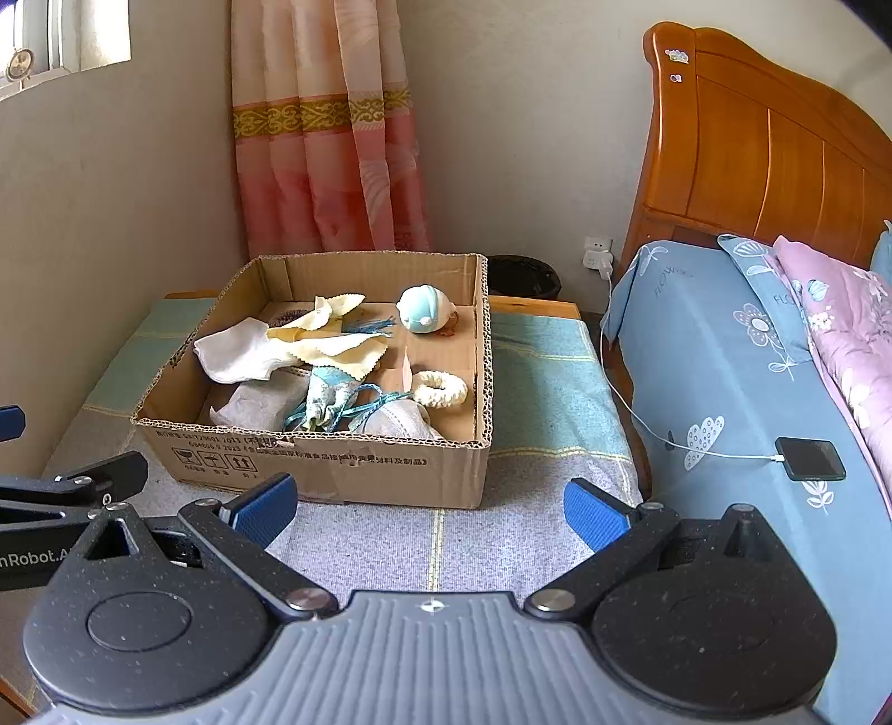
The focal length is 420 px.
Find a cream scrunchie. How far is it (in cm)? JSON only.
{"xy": [440, 388], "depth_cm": 34.2}
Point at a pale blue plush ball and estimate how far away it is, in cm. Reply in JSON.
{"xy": [425, 316], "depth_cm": 38.7}
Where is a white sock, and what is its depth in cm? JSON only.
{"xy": [240, 351], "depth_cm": 37.2}
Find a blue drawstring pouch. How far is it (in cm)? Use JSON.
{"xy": [329, 399], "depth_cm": 32.2}
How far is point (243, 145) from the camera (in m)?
0.637
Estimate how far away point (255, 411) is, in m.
0.311
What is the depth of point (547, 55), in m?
0.791
